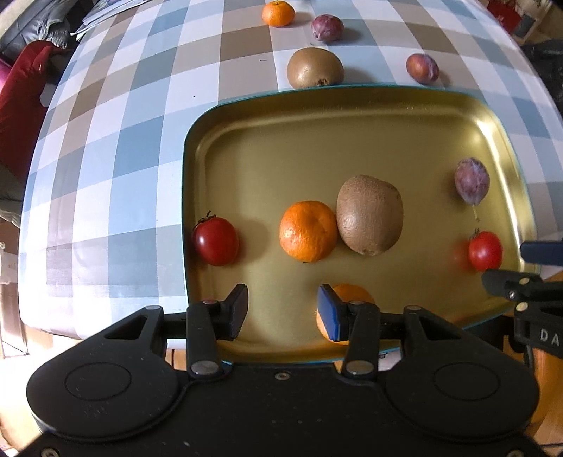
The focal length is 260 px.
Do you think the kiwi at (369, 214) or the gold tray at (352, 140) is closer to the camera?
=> the kiwi
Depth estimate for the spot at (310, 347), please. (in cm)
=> roughly 19.2 centimetres
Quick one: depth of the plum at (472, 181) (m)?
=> roughly 0.179 metres
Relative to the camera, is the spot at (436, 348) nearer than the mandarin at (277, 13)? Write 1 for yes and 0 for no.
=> 1
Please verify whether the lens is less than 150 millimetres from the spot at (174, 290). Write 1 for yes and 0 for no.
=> 0
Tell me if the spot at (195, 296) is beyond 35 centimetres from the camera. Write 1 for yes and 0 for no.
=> 0
